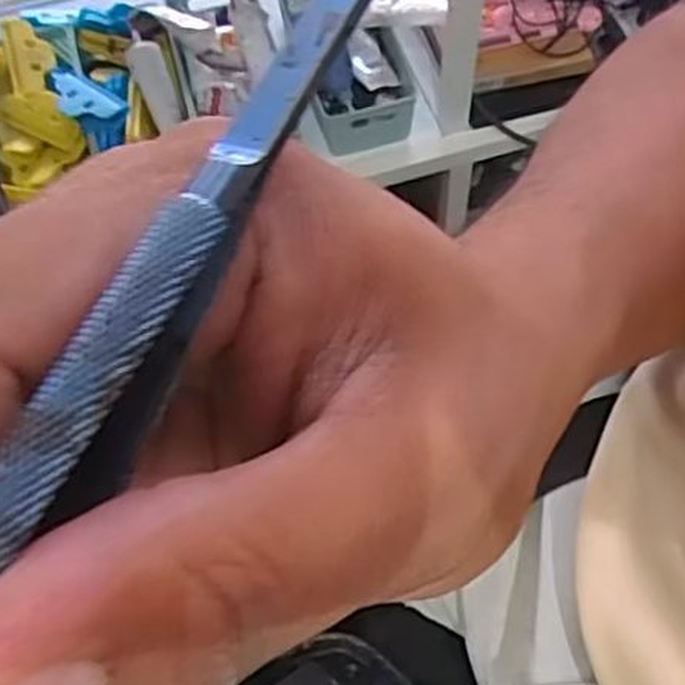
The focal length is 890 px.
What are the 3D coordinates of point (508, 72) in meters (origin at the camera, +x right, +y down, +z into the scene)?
(0.179, -0.292, 0.947)

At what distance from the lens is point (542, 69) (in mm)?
949

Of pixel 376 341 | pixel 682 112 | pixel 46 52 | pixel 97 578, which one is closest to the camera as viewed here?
pixel 97 578

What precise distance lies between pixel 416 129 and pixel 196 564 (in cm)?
87.2

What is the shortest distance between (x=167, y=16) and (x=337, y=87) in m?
0.189

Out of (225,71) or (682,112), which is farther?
(225,71)

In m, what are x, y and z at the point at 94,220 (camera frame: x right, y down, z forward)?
(-0.029, -0.014, 0.102)

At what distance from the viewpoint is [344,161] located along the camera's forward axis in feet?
3.059

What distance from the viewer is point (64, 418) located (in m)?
0.090

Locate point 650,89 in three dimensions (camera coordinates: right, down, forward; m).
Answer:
(0.103, -0.085, 0.294)

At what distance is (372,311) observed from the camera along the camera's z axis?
0.120 meters

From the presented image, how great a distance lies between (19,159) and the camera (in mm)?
839

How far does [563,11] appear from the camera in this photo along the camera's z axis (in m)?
0.940

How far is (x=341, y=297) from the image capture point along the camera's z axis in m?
0.118

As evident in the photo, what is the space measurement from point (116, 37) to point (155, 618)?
2.962 feet

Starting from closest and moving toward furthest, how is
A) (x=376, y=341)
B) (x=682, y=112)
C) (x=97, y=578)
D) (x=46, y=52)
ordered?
(x=97, y=578)
(x=376, y=341)
(x=682, y=112)
(x=46, y=52)

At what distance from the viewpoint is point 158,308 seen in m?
0.097

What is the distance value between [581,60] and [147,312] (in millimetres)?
954

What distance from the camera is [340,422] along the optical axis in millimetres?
112

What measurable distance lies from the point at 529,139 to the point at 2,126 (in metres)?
0.546

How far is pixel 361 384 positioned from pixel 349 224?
0.072ft

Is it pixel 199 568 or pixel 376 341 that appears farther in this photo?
pixel 376 341

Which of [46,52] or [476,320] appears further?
[46,52]
